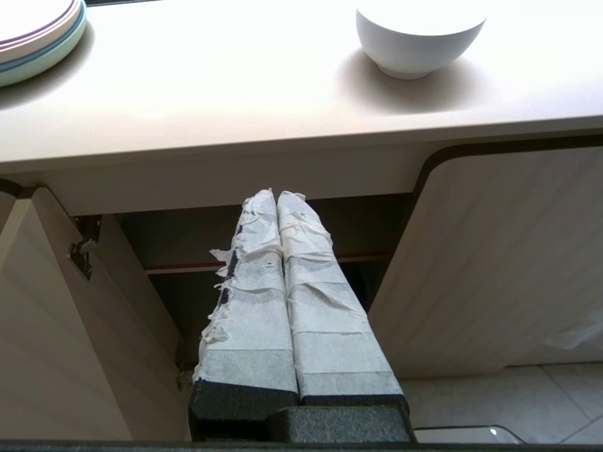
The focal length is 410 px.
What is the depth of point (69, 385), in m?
0.468
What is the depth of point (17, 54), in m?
0.403
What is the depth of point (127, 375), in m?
0.654
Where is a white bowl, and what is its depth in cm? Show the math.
Position in the image: (415, 51)
Edge pixels: (360, 39), (473, 39)
Span in the image = 473 - 360 = 113 px
Physical span ≈ 9.3 cm
Distance from the camera = focal length × physical span / span in the image = 410 × 9.3 / 113 = 33.7 cm
